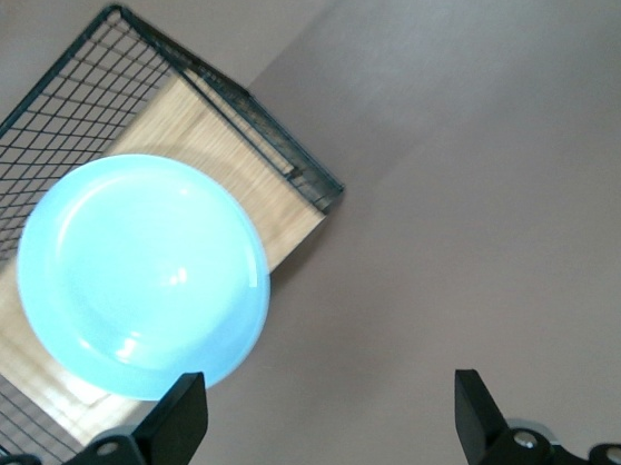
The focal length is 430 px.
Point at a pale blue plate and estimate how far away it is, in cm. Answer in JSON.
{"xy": [145, 275], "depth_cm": 32.8}
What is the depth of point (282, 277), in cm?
49.7
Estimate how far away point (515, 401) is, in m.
0.511
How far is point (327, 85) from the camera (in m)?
0.465
